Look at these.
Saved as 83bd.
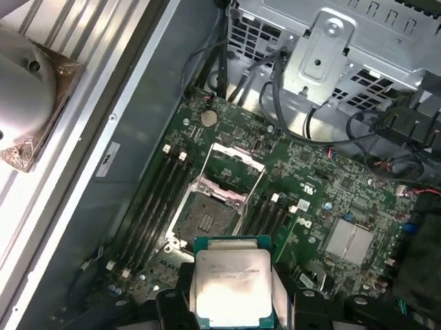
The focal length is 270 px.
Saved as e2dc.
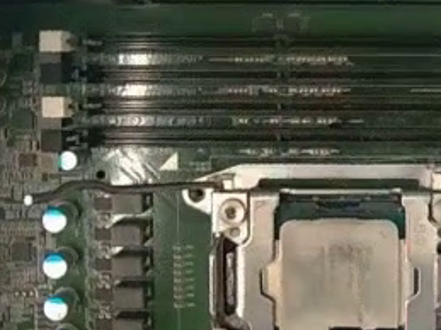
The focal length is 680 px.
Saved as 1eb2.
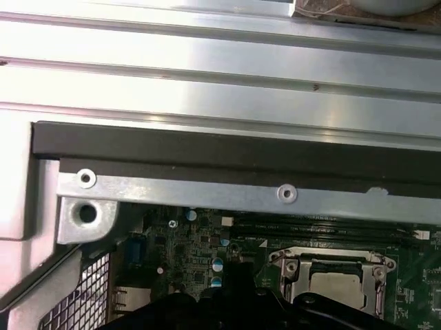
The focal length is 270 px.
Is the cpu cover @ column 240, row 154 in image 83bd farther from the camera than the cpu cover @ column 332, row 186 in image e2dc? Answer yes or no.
Yes

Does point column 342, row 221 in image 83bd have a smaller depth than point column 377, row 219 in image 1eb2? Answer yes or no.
No

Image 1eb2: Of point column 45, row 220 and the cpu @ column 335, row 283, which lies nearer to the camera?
Point column 45, row 220

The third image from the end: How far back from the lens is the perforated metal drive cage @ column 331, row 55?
25.0 cm

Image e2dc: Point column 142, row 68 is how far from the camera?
22.5 cm

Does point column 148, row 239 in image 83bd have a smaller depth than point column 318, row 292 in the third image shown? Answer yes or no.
No

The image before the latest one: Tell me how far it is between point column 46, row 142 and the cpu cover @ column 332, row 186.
9.0 cm

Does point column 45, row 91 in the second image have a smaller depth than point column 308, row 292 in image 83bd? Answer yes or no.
No

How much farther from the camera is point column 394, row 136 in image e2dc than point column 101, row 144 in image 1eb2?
15.1 cm

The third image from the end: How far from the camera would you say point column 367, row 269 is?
31.8 cm

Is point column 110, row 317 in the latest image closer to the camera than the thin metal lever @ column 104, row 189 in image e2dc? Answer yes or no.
Yes

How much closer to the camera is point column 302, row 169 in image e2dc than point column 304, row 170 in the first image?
10.4 cm

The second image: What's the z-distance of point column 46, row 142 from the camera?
21.5 cm

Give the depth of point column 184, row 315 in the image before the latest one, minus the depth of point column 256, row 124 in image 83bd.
-9.4 cm

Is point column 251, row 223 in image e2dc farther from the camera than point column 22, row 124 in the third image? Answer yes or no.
Yes

